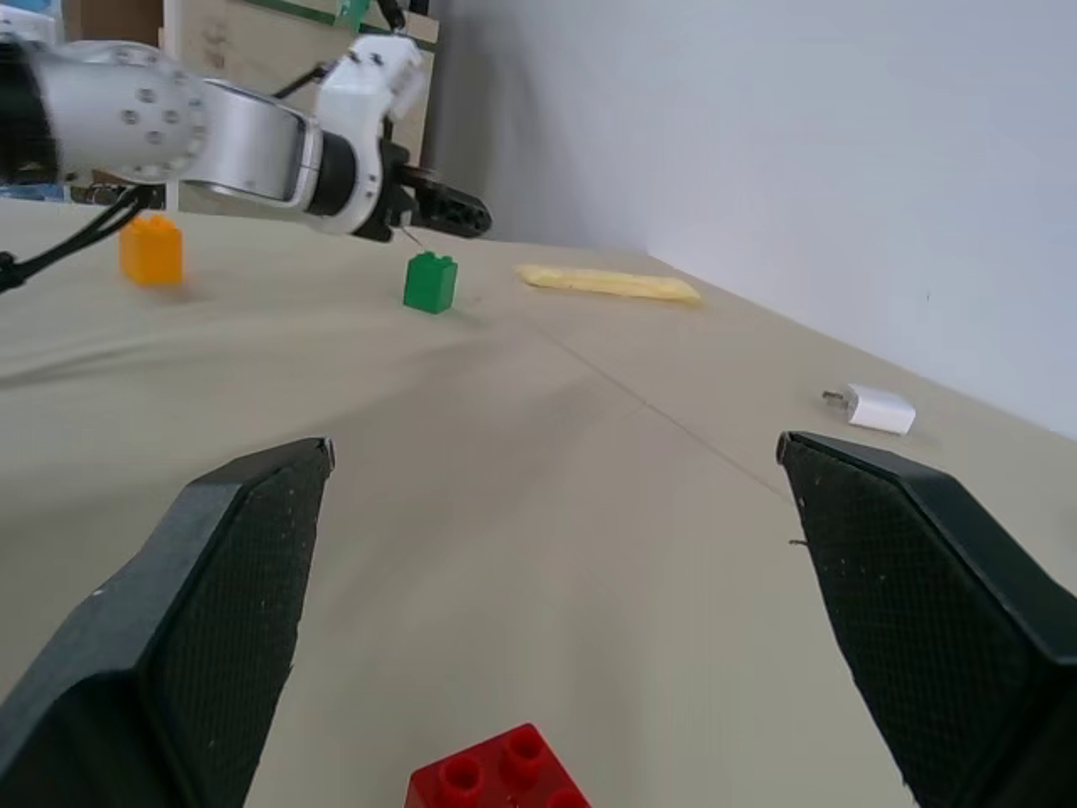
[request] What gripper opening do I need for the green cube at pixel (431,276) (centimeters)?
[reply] Approx. 3.7 cm.
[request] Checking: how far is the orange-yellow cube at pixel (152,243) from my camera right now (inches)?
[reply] Approx. 17.2 in.
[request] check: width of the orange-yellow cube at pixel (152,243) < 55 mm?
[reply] Yes.
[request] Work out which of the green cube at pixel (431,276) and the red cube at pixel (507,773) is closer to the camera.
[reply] The red cube.
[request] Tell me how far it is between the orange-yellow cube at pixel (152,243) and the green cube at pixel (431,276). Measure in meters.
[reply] Approx. 0.193 m.
